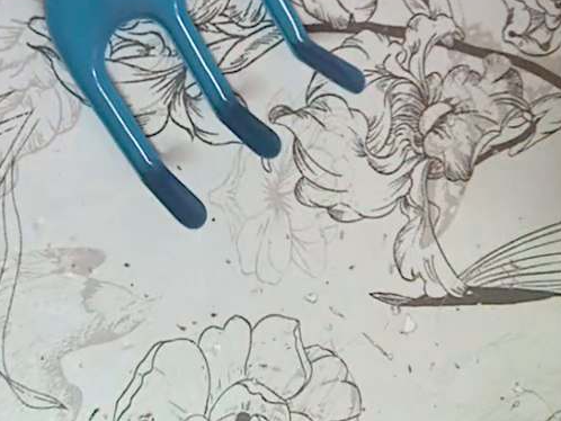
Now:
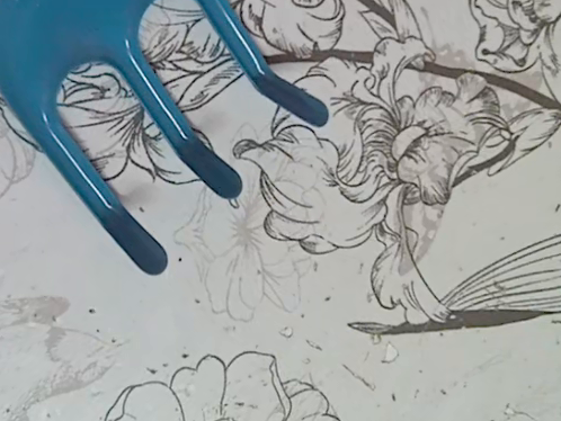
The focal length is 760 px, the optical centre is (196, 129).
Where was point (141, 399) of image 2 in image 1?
[170, 354]
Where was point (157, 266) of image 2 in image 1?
[196, 222]
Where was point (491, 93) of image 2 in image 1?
[515, 75]
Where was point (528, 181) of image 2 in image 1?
[547, 164]
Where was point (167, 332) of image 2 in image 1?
[197, 290]
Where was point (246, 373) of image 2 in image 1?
[270, 335]
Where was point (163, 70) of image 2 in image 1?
[207, 32]
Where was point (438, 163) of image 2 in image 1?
[462, 141]
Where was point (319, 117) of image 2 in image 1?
[355, 86]
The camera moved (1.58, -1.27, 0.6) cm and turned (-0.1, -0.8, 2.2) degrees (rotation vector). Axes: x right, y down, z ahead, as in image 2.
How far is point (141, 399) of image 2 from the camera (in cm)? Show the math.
Same point in image 1: (170, 354)
Lens distortion: small, but non-square pixels can throw off triangulation
Depth ≈ 25.6 cm
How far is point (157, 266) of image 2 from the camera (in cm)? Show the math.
Same point in image 1: (196, 222)
Lens distortion: small, but non-square pixels can throw off triangulation
Depth ≈ 23.3 cm
